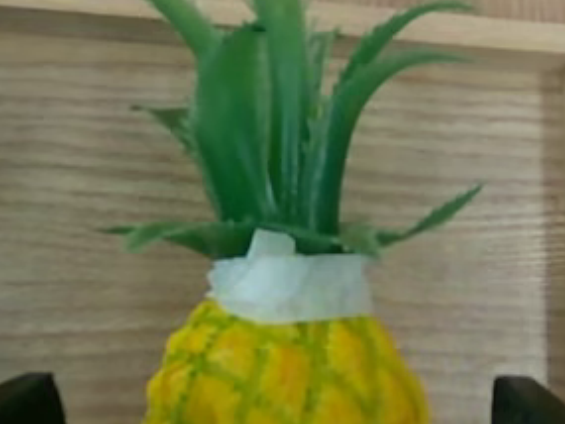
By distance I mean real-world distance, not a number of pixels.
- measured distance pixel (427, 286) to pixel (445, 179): 0.028 m
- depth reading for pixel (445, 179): 0.194 m
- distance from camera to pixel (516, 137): 0.196 m
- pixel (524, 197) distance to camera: 0.193 m
